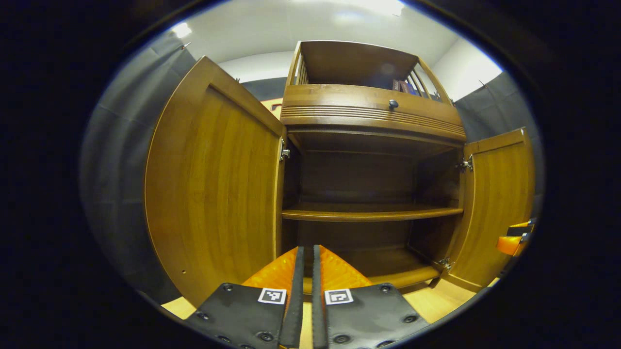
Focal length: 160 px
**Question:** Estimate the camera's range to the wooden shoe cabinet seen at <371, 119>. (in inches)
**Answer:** The wooden shoe cabinet seen at <371, 119> sits about 13.1in away.

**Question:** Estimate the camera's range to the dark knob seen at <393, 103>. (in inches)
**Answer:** The dark knob seen at <393, 103> sits about 12.4in away.

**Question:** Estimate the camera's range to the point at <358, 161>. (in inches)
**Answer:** The point at <358, 161> sits about 24.7in away.

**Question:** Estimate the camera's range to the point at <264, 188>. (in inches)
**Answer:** The point at <264, 188> sits about 11.0in away.

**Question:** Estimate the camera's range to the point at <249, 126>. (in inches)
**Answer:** The point at <249, 126> sits about 8.4in away.

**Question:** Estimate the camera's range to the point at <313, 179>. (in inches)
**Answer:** The point at <313, 179> sits about 25.5in away.

